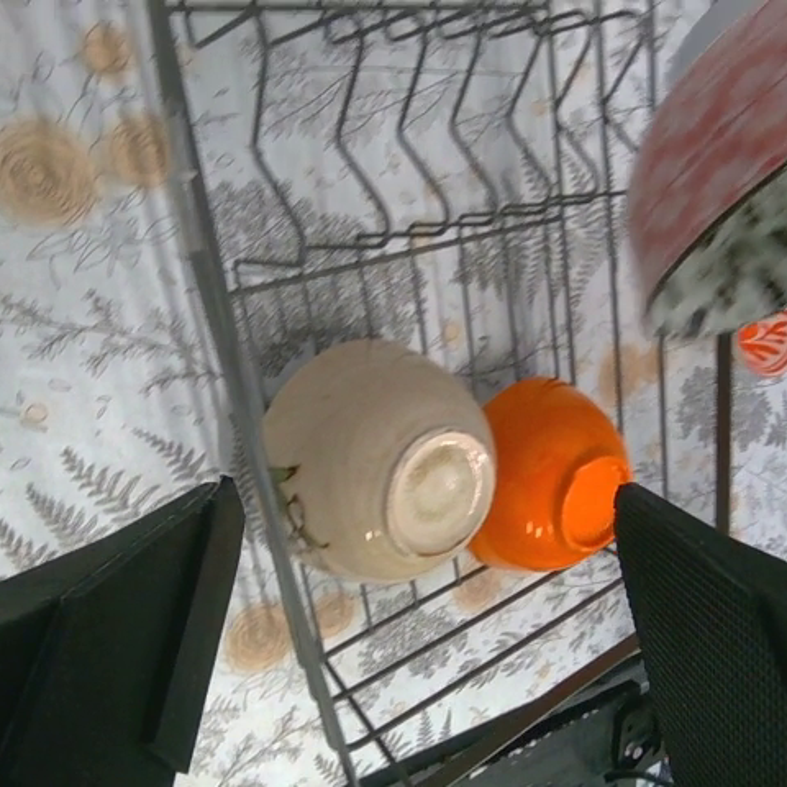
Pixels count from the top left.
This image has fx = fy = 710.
**How far must I translate sideways so my jaws align with the beige bowl at 379,438?**
left by 0.020 meters

**In gripper-forward terms, how far away is the orange bowl at 561,451 from the tips?**
0.136 meters

**How much more forward travel do the fingers need to be level with the beige bowl at 379,438?**
0.092 meters

**Left/right offset of the orange bowl at 561,451 with respect to the end effector?**
right by 0.069 meters

